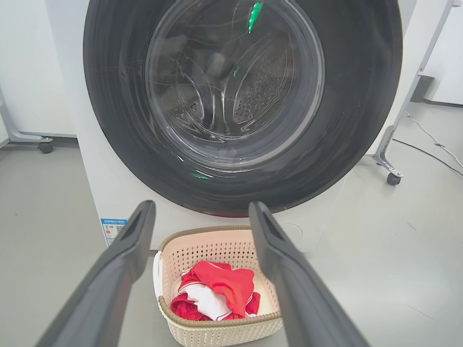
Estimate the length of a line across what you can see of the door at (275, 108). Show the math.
True size ≈ 46.5 cm
Edge pixels: (93, 108), (389, 108)
Size in pixels = 389 - 93 = 296 px
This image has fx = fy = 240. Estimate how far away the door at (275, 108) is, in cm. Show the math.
Distance from the camera = focal length * true size / size in pixels = 240 * 46.5 / 296 = 37.7 cm
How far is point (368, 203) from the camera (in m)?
0.955
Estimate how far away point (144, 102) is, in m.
0.430
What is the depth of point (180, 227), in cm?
59.6
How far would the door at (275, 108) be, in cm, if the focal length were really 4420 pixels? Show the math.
Distance from the camera = focal length * true size / size in pixels = 4420 * 46.5 / 296 = 694.4 cm
